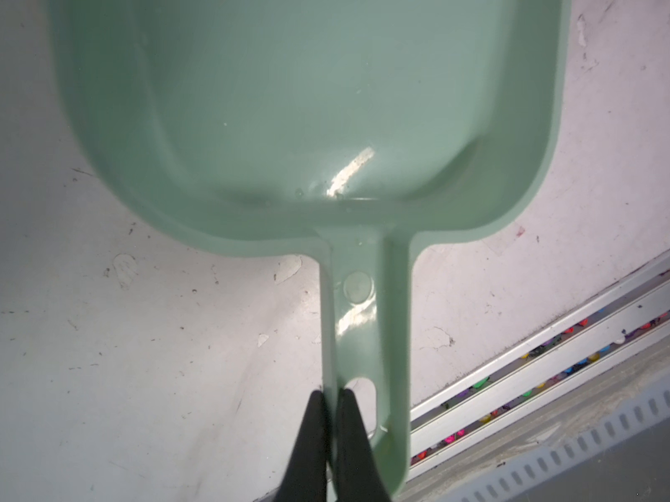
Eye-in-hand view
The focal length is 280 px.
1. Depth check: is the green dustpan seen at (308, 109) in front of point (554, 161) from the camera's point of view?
Yes.
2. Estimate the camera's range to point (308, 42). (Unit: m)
0.102m.
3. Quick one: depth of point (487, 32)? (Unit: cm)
10.5cm.
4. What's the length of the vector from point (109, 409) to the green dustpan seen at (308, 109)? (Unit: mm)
206mm.
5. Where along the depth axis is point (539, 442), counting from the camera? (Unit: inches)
8.4in.
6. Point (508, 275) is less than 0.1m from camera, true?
No.
